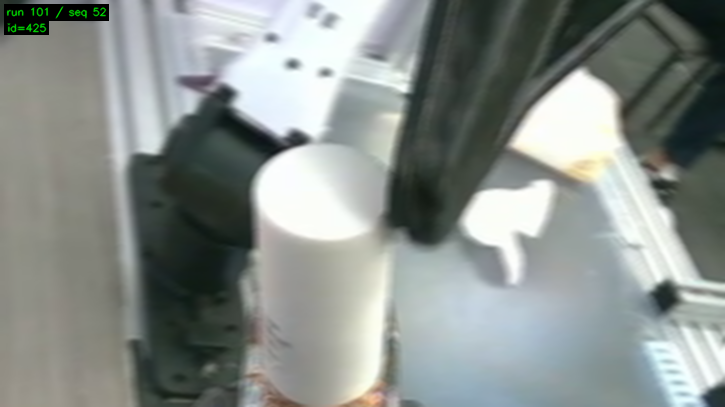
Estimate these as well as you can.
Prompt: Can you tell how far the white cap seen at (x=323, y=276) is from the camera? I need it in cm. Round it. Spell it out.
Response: nine centimetres

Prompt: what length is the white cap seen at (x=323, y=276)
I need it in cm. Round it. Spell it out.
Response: three centimetres

